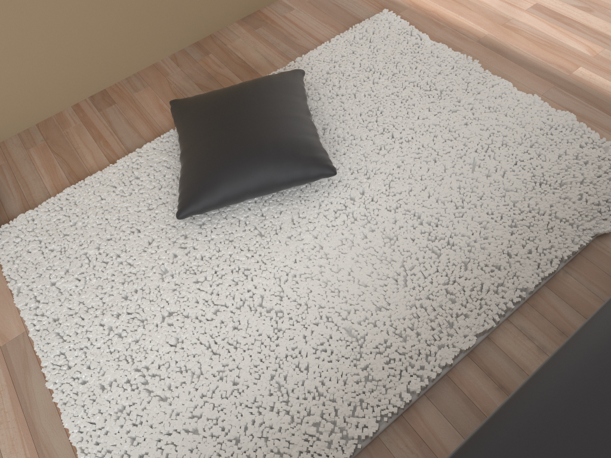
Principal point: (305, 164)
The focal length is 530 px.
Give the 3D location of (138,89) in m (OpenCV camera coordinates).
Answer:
(-0.78, -0.35, 2.46)

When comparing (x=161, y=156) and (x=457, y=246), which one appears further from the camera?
(x=161, y=156)

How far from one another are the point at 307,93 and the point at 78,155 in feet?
3.30

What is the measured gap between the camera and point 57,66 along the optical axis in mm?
2286

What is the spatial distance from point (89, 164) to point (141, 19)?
2.34 ft

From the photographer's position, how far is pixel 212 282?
67.8 inches

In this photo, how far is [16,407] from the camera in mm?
1560

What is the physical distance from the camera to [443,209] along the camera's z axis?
180 centimetres

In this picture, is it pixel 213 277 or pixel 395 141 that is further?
pixel 395 141

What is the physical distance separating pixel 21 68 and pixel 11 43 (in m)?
0.12

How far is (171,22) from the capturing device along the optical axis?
2503 millimetres

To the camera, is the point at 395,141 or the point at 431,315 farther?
the point at 395,141

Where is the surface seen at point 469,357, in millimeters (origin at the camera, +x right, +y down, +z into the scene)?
(469, 554, 1504)

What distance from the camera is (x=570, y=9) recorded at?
97.6 inches

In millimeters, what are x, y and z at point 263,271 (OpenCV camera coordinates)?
(-138, 351, 1720)

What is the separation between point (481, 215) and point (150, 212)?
3.85 feet

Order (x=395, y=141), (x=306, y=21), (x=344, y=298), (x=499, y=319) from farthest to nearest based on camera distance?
(x=306, y=21) > (x=395, y=141) > (x=344, y=298) > (x=499, y=319)

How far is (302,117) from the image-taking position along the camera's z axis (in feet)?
6.38

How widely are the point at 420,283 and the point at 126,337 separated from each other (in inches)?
36.4

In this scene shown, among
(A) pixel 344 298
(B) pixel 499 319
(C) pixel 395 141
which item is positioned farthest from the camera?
(C) pixel 395 141

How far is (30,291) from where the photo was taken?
69.8 inches

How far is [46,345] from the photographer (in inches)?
64.4

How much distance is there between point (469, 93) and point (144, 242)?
139 centimetres
